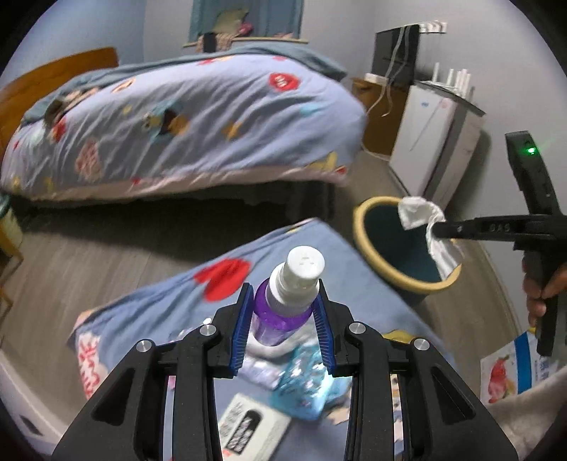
deeper of pixel x=263, y=162 and pixel x=270, y=327: Pixel x=263, y=162.
lens-to-pixel x=125, y=159 distance: 19.0 inches.
pixel x=174, y=271 camera depth: 23.3 inches.
